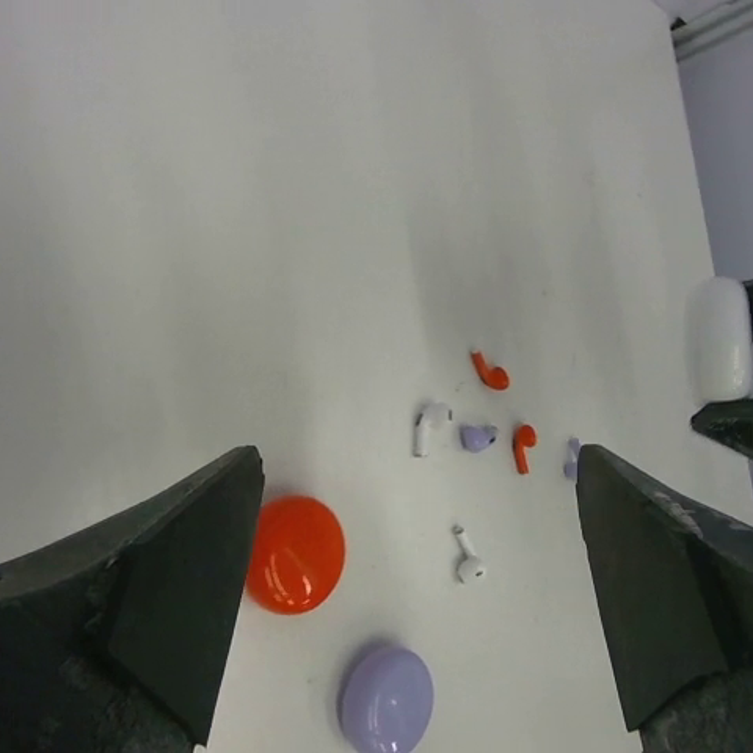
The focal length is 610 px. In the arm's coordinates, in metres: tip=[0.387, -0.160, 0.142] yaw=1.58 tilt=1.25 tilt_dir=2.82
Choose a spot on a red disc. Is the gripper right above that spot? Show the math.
Red disc: at (298, 549)
Going straight down, the gripper lands at: (181, 481)
Gap right in the image ≈ 0.045 m
Gap up in the image ≈ -0.027 m
Image right, in the arm's axes = (cos(yaw), sin(yaw)) = (cos(1.58), sin(1.58)) = (-0.009, 1.000)
Image up, in the arm's axes = (-sin(yaw), cos(yaw)) = (-1.000, -0.009)
Move = gap right × image right + gap up × image up = 0.045 × (-0.009, 1.000) + (-0.027) × (-1.000, -0.009) = (0.027, 0.045) m
Goal = tip + move = (0.387, -0.160) + (0.027, 0.045) = (0.414, -0.115) m
Distance to move = √(0.027² + 0.045²) = 0.052 m
Lined up (within 0.02 m)? 0.052 ≥ 0.02, so no
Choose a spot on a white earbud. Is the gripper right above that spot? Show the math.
White earbud: at (435, 414)
Going straight down, the gripper lands at: (181, 481)
Gap right in the image ≈ 0.136 m
Gap up in the image ≈ 0.041 m
Image right, in the arm's axes = (cos(yaw), sin(yaw)) = (cos(1.58), sin(1.58)) = (-0.009, 1.000)
Image up, in the arm's axes = (-sin(yaw), cos(yaw)) = (-1.000, -0.009)
Move = gap right × image right + gap up × image up = 0.136 × (-0.009, 1.000) + 0.041 × (-1.000, -0.009) = (-0.042, 0.136) m
Goal = tip + move = (0.387, -0.160) + (-0.042, 0.136) = (0.345, -0.024) m
Distance to move = √((-0.042)² + 0.136²) = 0.142 m
Lined up (within 0.02 m)? 0.142 ≥ 0.02, so no
